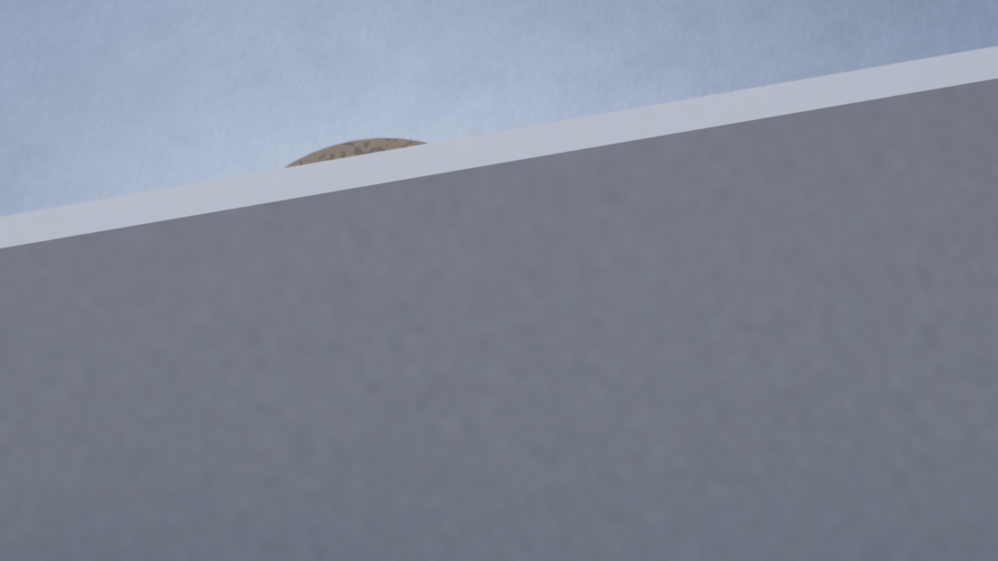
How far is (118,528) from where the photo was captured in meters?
0.437

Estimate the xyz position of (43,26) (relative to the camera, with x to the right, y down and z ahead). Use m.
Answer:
(-0.505, -0.281, 2.216)

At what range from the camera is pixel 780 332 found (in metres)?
0.413

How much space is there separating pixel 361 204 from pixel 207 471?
8.2 centimetres

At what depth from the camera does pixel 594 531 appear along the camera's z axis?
45.4 centimetres

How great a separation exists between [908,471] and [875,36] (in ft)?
5.287

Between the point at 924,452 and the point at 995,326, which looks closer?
the point at 995,326

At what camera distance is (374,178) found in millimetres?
375

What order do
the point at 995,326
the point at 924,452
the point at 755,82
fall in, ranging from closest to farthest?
the point at 995,326 → the point at 924,452 → the point at 755,82

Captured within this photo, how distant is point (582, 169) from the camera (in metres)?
0.376

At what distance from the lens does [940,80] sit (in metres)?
0.372

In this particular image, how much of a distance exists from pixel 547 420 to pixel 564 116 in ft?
5.173

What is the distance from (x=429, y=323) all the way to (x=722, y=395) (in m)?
0.068

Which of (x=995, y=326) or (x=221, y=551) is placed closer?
(x=995, y=326)

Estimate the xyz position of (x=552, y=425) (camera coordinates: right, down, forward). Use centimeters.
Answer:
(1.1, 3.1, 42.7)

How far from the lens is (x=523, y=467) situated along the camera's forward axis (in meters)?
0.436

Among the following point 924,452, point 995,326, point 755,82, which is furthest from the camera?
point 755,82

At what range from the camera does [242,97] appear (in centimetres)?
208.2

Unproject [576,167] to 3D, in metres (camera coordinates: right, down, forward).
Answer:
(0.015, -0.021, 0.376)

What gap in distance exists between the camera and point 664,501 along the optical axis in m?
0.449

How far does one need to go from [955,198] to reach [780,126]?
0.140 feet

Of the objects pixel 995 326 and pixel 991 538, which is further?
pixel 991 538

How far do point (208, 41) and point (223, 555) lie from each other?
5.762 ft
